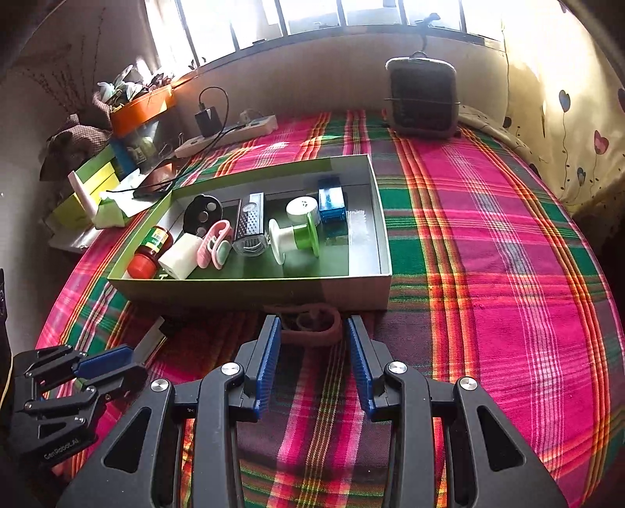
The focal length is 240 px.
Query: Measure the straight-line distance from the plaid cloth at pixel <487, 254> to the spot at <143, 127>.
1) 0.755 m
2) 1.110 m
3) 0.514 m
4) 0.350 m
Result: 1
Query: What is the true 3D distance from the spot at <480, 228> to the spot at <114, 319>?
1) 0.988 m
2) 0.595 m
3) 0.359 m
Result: 3
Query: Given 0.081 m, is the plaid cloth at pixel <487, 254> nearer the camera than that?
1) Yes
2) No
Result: 2
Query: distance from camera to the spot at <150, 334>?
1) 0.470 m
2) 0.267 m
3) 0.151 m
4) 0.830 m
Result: 3
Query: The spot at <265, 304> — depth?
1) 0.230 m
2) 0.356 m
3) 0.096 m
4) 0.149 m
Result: 4
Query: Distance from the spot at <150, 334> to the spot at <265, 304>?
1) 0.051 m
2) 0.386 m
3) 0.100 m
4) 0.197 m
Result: 3
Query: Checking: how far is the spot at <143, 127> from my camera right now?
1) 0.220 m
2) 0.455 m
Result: 2
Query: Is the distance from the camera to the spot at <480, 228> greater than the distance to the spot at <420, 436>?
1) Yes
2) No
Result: 1
